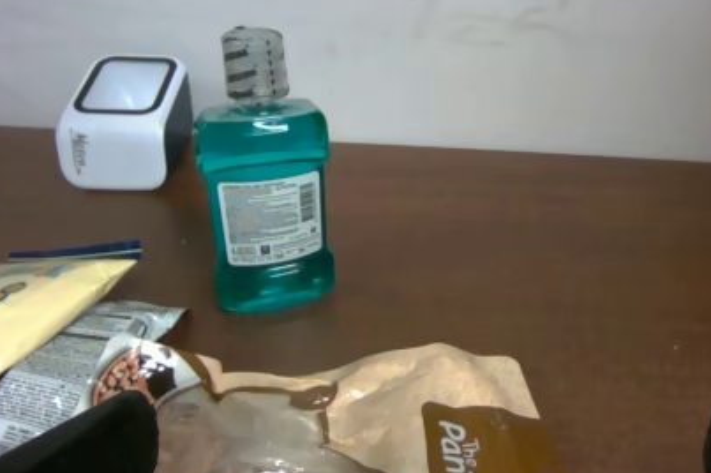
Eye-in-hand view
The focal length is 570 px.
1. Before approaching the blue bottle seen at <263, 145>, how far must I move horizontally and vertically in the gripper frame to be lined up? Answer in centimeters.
Left by 9 centimeters, down by 3 centimeters.
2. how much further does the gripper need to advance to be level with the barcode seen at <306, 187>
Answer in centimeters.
About 25 centimeters.
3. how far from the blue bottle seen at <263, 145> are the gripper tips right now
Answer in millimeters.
About 252 millimeters.
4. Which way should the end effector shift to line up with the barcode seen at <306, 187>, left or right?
Left.
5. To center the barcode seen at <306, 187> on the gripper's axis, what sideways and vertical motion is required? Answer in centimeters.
Left by 8 centimeters, down by 6 centimeters.
